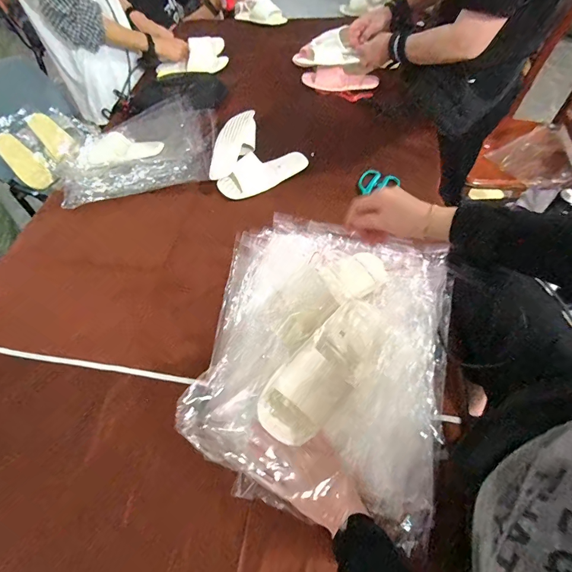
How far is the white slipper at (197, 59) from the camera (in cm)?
123.1
